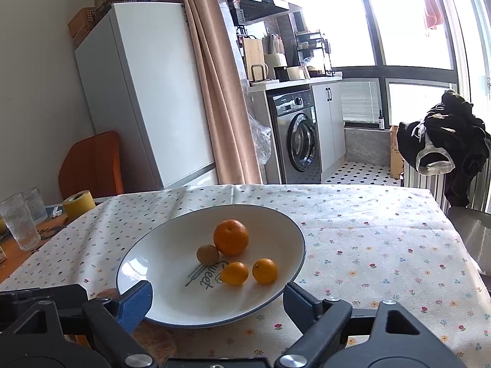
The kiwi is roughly 27 mm across.
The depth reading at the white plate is 307 mm.
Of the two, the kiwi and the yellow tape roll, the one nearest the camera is the kiwi.
